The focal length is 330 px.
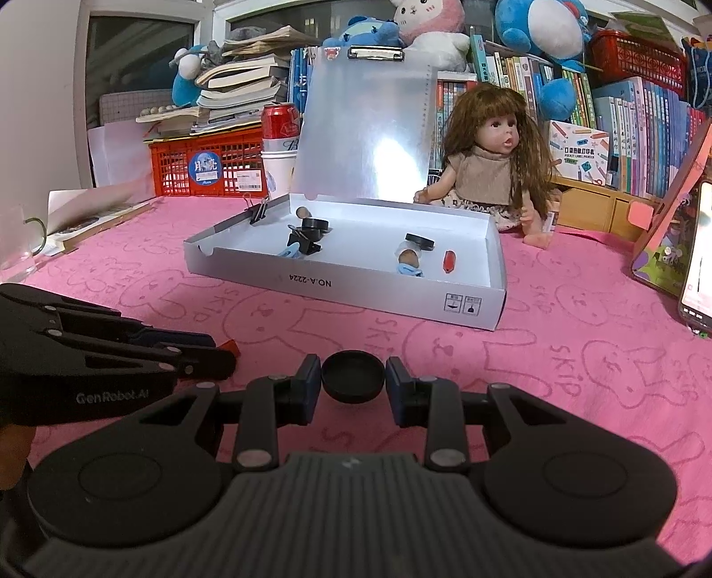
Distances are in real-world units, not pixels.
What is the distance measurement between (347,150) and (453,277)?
32.6 centimetres

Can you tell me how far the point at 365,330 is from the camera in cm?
24.2

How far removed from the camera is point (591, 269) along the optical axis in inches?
13.87

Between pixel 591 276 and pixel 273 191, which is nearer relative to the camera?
pixel 591 276

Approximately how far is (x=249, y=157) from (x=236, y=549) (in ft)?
2.236

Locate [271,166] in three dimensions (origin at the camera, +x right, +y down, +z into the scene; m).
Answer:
(-0.142, -0.203, 0.546)

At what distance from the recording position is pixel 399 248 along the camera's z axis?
38.0 centimetres

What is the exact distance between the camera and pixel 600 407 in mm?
160

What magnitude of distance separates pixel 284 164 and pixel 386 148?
178 millimetres

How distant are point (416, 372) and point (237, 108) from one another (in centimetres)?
61.1

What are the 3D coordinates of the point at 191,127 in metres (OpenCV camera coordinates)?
(-0.356, -0.346, 0.618)

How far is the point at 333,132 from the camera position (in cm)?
53.2

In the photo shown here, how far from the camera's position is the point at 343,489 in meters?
0.048

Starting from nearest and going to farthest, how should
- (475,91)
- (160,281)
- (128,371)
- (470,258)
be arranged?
(128,371) < (160,281) < (470,258) < (475,91)

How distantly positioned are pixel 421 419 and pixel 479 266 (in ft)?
0.918

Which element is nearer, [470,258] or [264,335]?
[264,335]

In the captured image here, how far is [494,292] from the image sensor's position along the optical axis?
0.735 feet

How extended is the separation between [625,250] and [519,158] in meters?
0.254

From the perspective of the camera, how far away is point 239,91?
0.557 m

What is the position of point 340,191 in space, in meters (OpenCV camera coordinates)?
(-0.019, -0.151, 0.538)

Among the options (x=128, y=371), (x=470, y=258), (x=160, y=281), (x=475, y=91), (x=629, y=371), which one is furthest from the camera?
(x=475, y=91)

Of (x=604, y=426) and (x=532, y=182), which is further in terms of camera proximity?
(x=532, y=182)

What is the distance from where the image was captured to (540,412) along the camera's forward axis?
7.0cm
